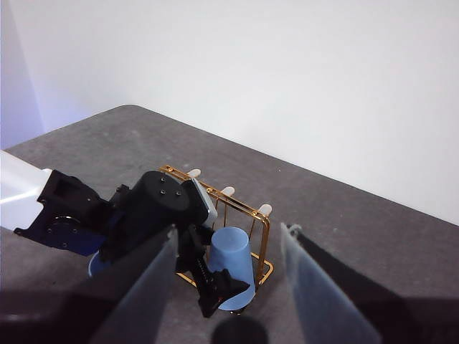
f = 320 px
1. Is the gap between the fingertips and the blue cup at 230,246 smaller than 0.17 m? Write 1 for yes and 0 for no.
0
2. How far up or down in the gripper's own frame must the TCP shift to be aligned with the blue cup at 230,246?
0.198 m down
